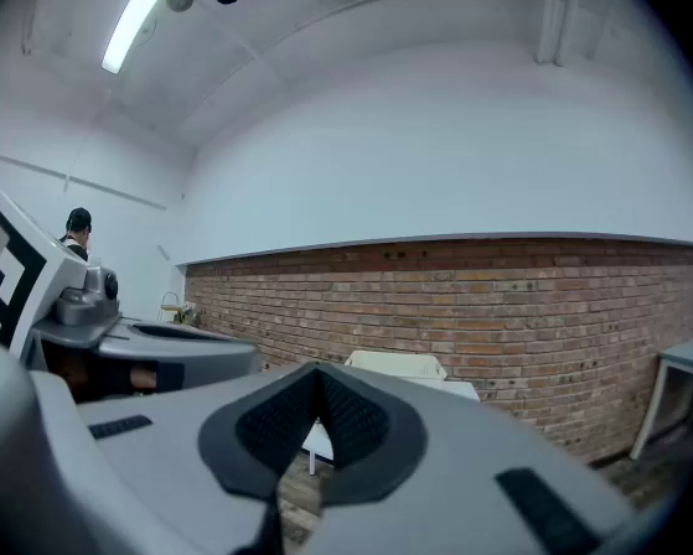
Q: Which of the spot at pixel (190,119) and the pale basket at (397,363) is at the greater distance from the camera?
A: The spot at pixel (190,119).
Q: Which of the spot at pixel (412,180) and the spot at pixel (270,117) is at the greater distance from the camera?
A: The spot at pixel (270,117).
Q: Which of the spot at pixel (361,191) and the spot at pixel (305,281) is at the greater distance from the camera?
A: The spot at pixel (305,281).
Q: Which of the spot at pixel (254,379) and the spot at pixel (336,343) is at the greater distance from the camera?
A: The spot at pixel (336,343).
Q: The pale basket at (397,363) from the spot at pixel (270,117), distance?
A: Around 2062mm.
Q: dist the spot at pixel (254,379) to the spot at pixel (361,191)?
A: Around 965mm.
